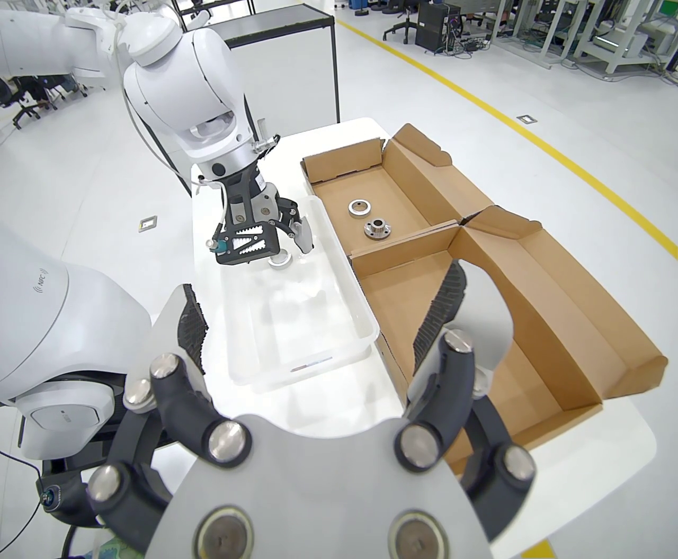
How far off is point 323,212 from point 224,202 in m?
0.193

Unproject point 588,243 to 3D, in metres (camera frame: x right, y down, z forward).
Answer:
(1.376, -0.135, 1.249)

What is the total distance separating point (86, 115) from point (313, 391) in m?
4.238

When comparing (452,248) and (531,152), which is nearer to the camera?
(452,248)

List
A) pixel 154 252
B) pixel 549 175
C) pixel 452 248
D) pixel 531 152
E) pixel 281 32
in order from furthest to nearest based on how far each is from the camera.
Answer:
pixel 531 152
pixel 549 175
pixel 154 252
pixel 281 32
pixel 452 248

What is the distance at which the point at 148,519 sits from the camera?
0.175ft

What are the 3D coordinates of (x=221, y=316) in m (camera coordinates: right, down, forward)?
(-0.196, 0.086, 0.467)

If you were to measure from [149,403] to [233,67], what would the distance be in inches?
12.21

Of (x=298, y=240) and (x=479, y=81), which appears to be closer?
(x=298, y=240)

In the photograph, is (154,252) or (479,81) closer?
(154,252)

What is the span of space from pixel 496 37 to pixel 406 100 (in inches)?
86.38

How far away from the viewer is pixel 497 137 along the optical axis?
6.005ft

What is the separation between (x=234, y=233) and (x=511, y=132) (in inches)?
94.62

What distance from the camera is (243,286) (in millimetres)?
502

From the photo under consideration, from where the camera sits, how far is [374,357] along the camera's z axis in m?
0.399

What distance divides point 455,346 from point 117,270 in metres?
1.781

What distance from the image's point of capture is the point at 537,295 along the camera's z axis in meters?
0.390

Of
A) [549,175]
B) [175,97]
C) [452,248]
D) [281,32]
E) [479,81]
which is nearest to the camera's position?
[175,97]

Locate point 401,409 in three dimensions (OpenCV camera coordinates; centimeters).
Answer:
(10.4, 19.9, 35.5)

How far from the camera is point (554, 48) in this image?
268.0 centimetres

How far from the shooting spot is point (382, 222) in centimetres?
53.1

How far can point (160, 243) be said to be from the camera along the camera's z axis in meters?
1.464

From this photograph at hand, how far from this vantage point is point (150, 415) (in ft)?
0.249
